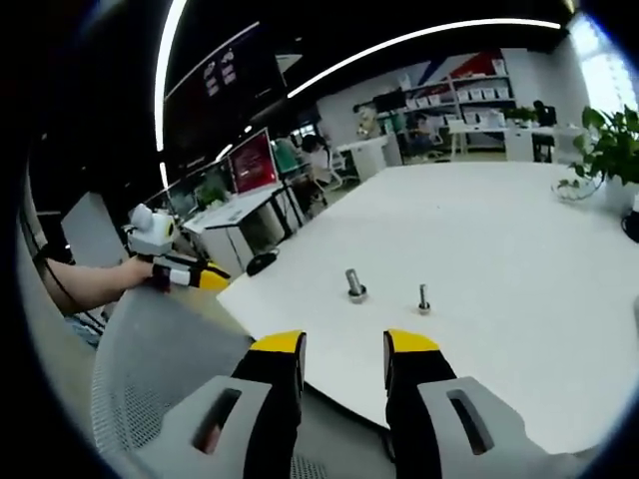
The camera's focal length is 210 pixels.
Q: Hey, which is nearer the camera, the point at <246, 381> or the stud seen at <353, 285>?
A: the point at <246, 381>
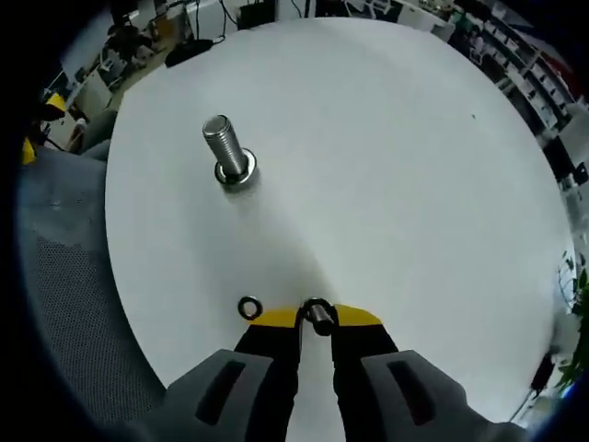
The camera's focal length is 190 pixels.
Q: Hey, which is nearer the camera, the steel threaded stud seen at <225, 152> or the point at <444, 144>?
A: the steel threaded stud seen at <225, 152>
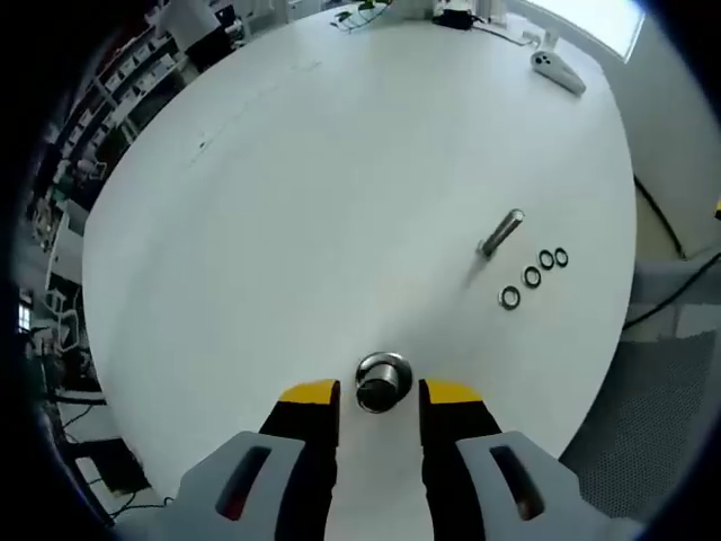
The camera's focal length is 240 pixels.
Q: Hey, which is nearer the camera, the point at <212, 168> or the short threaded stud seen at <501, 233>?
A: the short threaded stud seen at <501, 233>
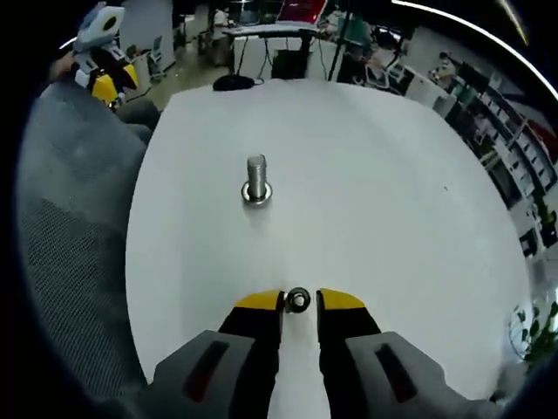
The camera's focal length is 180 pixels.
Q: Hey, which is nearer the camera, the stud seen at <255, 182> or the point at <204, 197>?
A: the stud seen at <255, 182>
